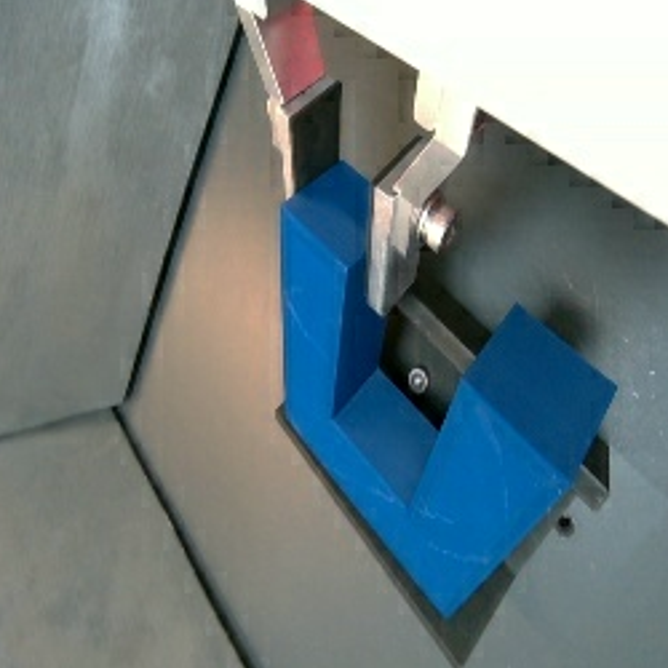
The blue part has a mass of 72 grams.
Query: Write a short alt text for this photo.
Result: A robot gripper's jaws hold one arm of a blue U-shaped block above a grey metallic surface.
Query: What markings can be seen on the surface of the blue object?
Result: It has faint, light-coloured scratches and scuffs on its faces.
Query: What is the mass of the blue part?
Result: The blue part has a mass of 72 grams.
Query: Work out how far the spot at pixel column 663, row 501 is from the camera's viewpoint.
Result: 161 millimeters
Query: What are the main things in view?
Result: A blue U-shaped block, gripper jaws, a dark holder, bolts and grey panels
